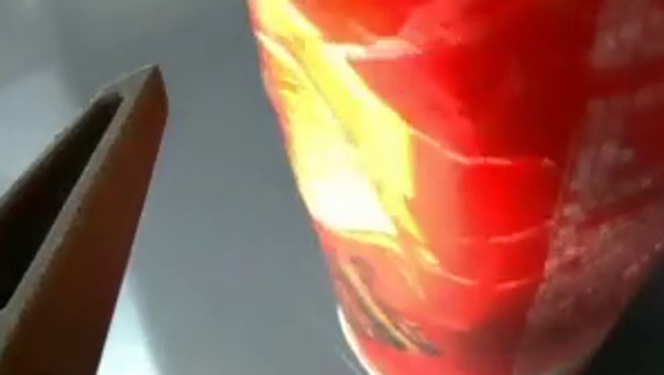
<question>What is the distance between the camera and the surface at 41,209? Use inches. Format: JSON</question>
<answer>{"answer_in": 3.7}</answer>
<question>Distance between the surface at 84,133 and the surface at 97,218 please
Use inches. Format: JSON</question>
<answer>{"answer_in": 0.5}</answer>
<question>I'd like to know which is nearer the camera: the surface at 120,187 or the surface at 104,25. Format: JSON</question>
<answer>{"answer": "surface at 120,187"}</answer>
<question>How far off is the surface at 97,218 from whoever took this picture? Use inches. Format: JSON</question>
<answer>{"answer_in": 3.8}</answer>
